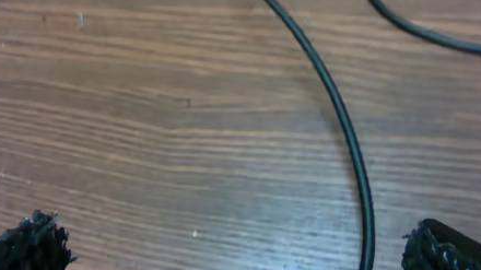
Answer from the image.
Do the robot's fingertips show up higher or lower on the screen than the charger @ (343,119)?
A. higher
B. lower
B
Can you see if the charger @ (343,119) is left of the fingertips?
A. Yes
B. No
B
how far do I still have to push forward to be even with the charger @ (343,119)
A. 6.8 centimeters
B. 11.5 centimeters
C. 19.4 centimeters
A
